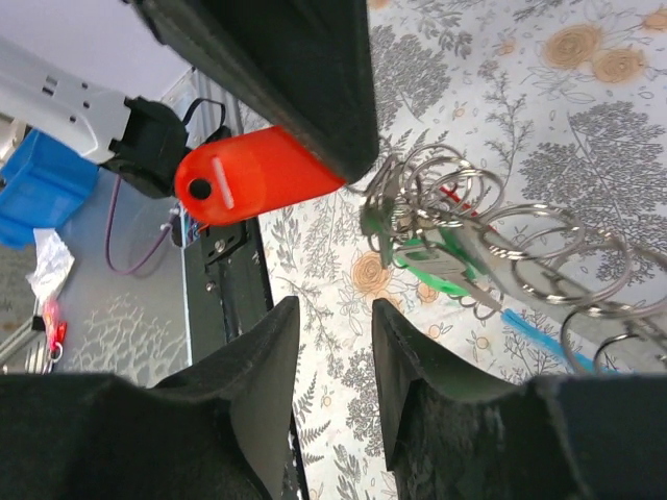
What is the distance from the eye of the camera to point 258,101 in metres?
0.105

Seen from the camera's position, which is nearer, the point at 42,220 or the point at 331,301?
the point at 331,301

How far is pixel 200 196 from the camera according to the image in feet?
0.352

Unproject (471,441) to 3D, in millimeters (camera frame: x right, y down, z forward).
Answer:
(16, 23, 49)

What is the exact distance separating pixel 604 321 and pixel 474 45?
0.265m

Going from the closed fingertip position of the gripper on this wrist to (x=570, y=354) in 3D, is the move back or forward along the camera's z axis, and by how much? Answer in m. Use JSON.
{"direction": "forward", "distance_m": 0.100}

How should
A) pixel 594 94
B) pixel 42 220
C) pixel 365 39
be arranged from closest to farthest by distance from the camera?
1. pixel 365 39
2. pixel 594 94
3. pixel 42 220

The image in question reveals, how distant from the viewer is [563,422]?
0.104 feet

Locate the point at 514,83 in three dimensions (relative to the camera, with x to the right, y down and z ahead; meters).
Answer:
(0.146, -0.141, 0.335)

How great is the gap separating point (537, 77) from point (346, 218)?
0.199m

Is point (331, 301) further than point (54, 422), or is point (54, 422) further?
point (331, 301)

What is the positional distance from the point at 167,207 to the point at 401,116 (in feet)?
1.261

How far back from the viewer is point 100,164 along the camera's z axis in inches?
16.43

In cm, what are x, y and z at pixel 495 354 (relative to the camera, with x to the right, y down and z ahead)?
(10.9, 6.9, 28.0)

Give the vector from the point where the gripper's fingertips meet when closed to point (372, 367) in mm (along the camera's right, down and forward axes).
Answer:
(29, 73, 182)

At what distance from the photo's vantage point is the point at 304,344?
379 mm

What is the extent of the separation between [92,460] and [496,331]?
28.7 cm

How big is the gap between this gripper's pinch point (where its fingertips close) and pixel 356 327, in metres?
0.208

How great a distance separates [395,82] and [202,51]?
1.122 feet

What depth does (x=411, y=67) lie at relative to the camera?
0.406m

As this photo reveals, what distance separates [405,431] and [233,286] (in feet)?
1.321

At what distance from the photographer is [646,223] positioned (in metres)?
0.252

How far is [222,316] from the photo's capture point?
0.452m

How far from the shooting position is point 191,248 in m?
0.532

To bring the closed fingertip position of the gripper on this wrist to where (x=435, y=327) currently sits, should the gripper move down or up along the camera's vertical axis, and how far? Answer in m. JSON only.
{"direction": "down", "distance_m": 0.037}

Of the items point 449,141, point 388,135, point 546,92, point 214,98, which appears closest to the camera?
point 546,92

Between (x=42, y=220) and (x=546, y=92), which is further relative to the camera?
(x=42, y=220)
